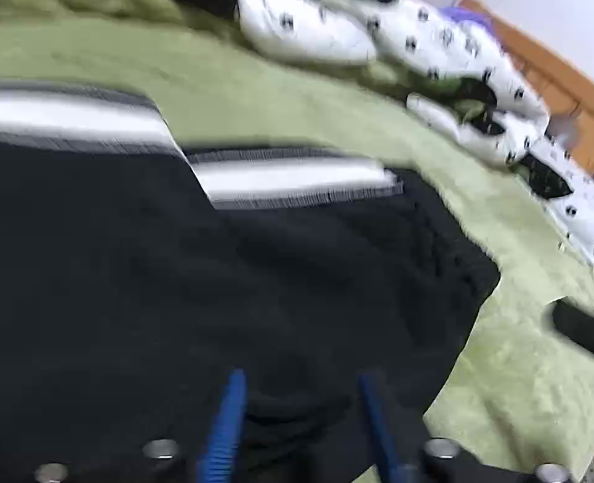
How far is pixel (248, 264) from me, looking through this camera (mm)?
217 millimetres
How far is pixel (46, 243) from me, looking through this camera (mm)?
161 millimetres
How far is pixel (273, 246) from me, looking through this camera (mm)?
233 millimetres
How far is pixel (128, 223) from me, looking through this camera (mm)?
190 millimetres
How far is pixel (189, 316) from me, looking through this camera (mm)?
176 millimetres
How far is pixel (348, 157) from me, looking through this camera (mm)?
351 millimetres
